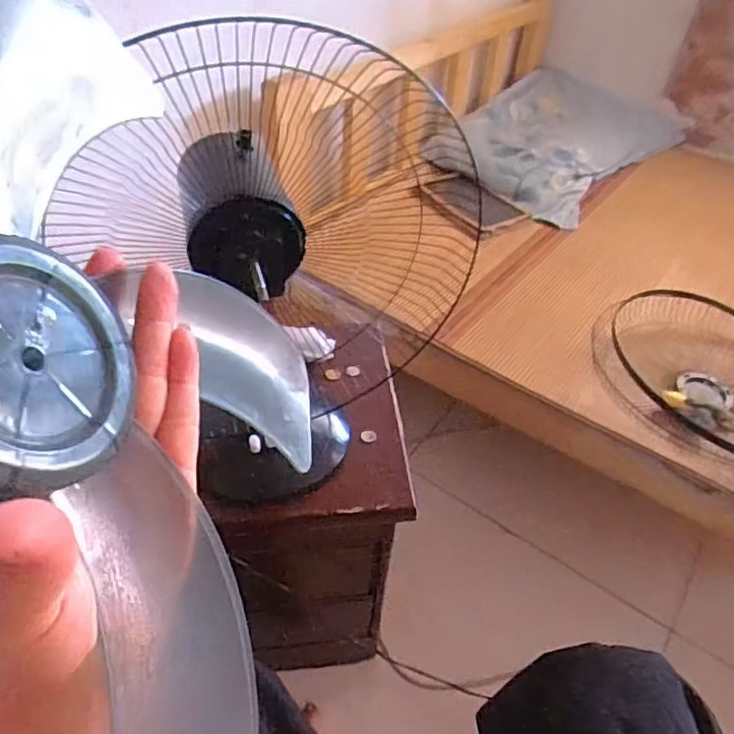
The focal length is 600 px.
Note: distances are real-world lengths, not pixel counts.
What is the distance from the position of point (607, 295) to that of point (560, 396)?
0.920 feet

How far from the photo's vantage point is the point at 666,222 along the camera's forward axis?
4.341 feet

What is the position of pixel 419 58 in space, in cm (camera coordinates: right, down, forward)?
(11.5, -67.8, 132.1)

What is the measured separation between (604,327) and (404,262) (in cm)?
51.2

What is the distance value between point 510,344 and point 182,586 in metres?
0.906

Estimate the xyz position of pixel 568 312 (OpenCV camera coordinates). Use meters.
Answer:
(0.350, -0.094, 1.041)

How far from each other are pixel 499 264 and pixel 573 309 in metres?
0.206

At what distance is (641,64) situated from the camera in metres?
1.664

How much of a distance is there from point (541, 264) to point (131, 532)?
1116 mm

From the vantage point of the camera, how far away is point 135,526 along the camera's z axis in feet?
0.746

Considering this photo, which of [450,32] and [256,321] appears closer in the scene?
[256,321]

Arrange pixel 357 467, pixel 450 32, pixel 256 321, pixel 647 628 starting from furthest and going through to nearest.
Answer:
pixel 450 32, pixel 647 628, pixel 357 467, pixel 256 321

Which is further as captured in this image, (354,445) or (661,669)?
(354,445)

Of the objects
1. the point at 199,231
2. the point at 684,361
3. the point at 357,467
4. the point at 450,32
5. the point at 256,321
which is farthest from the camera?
the point at 450,32

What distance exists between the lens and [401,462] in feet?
2.369

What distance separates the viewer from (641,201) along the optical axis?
139.1 cm

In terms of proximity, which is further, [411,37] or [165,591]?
[411,37]

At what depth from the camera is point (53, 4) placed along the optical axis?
0.850 feet

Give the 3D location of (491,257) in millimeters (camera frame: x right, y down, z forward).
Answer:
(250, -220, 1207)

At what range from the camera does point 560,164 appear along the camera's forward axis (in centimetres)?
146.1

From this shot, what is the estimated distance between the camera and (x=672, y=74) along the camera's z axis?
1608mm

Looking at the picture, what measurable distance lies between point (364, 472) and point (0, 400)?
55.9 cm

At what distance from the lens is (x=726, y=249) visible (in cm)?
124.8
